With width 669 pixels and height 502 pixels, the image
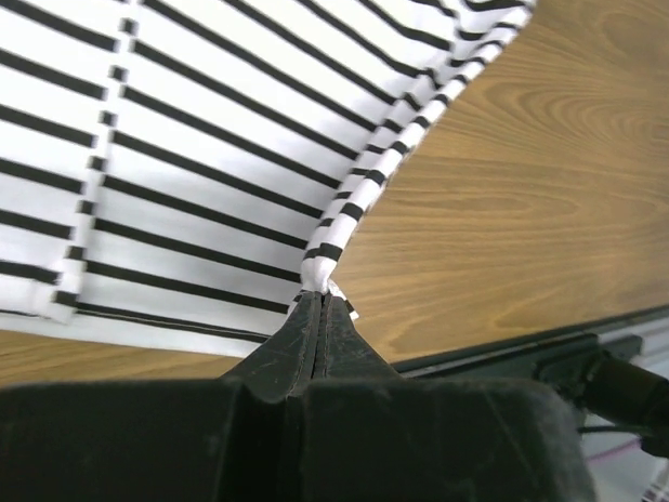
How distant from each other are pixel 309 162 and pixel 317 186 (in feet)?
0.045

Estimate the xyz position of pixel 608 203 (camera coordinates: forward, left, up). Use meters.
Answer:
(0.390, -0.257, 0.044)

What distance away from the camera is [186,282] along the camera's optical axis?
204mm

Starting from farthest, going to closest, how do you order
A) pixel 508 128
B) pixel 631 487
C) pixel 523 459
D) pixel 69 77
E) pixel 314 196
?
pixel 631 487
pixel 508 128
pixel 314 196
pixel 69 77
pixel 523 459

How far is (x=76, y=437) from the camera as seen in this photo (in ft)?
0.103

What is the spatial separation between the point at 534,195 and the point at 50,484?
0.353 metres

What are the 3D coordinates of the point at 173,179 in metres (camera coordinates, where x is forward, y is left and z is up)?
(0.191, 0.072, 0.032)

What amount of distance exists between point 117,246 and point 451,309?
0.225 metres

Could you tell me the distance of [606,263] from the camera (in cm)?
41.4

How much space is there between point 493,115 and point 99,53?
0.234 meters

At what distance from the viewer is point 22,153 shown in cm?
16.1

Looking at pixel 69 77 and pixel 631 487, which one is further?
pixel 631 487

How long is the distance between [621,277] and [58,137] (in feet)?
1.629

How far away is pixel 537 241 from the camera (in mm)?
345

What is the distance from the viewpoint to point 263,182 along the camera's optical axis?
0.699 feet

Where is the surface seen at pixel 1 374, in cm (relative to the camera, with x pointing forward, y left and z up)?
(17.5, 13.8, -5.1)

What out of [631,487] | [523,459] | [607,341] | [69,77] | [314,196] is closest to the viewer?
[523,459]

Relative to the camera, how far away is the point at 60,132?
16.6 centimetres

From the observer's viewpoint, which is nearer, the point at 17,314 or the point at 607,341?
the point at 17,314

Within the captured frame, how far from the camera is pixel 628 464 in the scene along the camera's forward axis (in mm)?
572

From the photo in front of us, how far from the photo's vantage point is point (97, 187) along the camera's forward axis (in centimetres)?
17.4

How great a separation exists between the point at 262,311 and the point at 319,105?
0.368 feet

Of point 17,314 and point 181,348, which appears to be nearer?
point 17,314
